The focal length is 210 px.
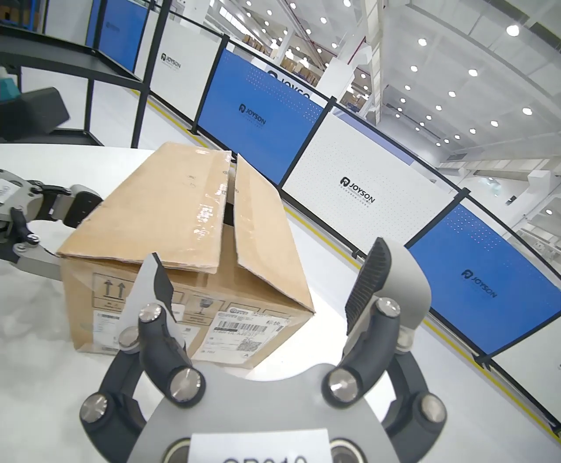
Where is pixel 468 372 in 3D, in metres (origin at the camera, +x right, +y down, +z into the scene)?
(1.806, 1.215, 1.844)

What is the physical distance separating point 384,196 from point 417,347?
4.537 feet

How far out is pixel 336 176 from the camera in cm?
228.9

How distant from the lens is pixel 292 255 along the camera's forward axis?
28.7 centimetres

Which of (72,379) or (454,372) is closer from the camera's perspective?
(72,379)

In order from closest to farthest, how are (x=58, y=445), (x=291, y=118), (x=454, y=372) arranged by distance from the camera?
1. (x=58, y=445)
2. (x=454, y=372)
3. (x=291, y=118)

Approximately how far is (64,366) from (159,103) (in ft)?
11.803

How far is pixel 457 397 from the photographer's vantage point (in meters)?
1.525

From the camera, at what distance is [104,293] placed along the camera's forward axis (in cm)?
18.8

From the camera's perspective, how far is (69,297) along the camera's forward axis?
18.6 cm

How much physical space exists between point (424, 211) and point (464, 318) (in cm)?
122.3

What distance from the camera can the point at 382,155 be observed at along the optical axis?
79.46 inches

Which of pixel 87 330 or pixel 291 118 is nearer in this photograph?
pixel 87 330

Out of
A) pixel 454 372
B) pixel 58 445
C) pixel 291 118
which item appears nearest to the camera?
pixel 58 445

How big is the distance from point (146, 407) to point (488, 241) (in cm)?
266.1

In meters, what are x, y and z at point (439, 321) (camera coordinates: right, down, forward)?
(1.814, 0.894, 2.254)

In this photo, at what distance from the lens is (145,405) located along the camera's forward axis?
237mm

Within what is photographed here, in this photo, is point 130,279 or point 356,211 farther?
point 356,211

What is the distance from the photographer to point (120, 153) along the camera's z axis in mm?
564

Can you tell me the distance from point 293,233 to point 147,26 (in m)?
3.260

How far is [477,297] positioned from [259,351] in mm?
2722

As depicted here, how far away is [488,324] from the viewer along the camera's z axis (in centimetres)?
204.1

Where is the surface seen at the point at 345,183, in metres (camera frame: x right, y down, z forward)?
(0.781, -0.575, 2.279)
